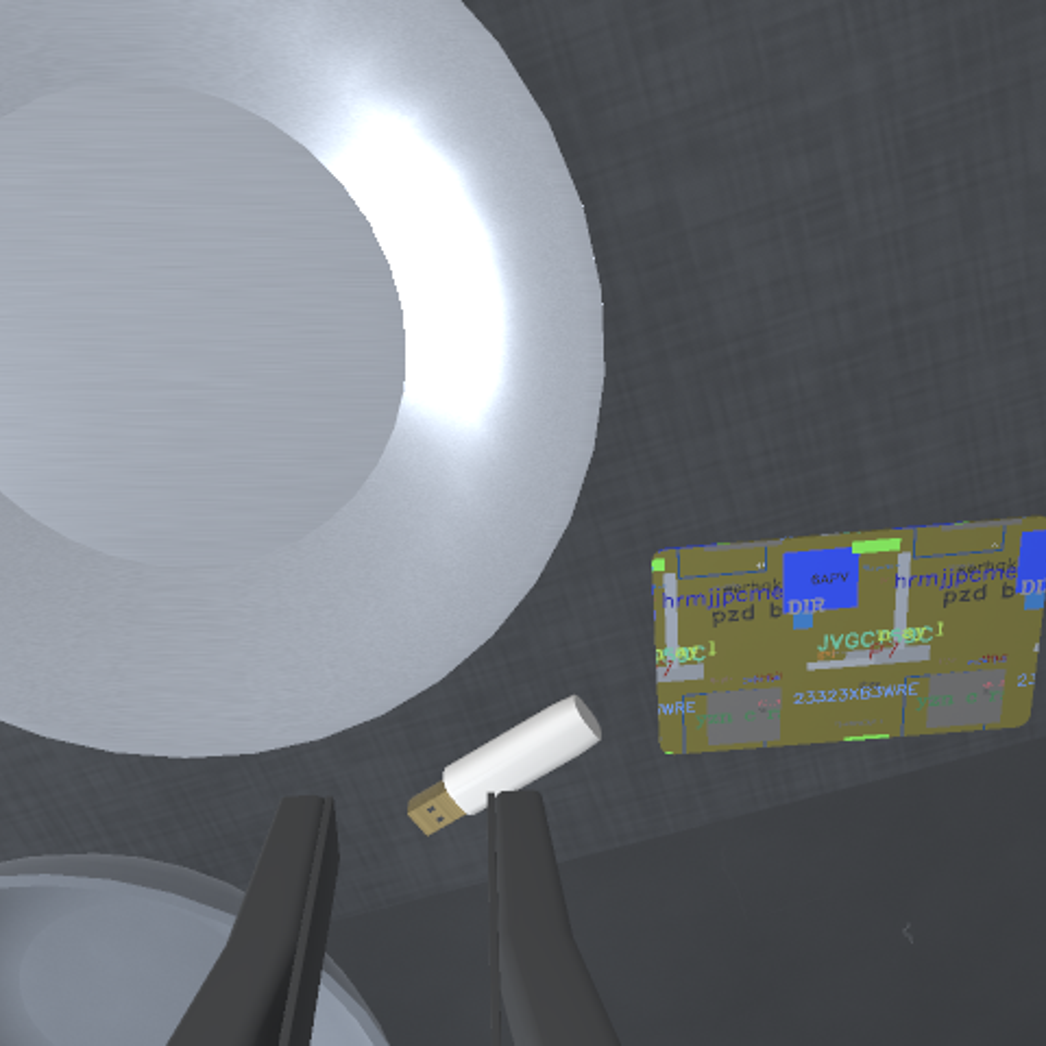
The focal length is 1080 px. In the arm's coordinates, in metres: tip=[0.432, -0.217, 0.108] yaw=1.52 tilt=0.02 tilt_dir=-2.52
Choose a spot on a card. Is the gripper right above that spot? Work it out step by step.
Card: pixel (848, 635)
Going straight down, the gripper lands at: (443, 515)
Offset right in the image: about 0.089 m
Offset up in the image: about -0.036 m
Image right, in the arm's axes = (cos(yaw), sin(yaw)) = (cos(1.52), sin(1.52)) = (0.051, 0.999)
Image up, in the arm's axes = (-sin(yaw), cos(yaw)) = (-0.999, 0.051)
Move = offset right * image right + offset up * image up = 0.089 * (0.051, 0.999) + (-0.036) * (-0.999, 0.051) = (0.041, 0.087) m
New position = tip + move = (0.432, -0.217) + (0.041, 0.087) = (0.473, -0.130) m
Length of the move = sqrt(0.041^2 + 0.087^2) = 0.096 m
Lined up (within 0.02 m)? 0.096 >= 0.02, so no
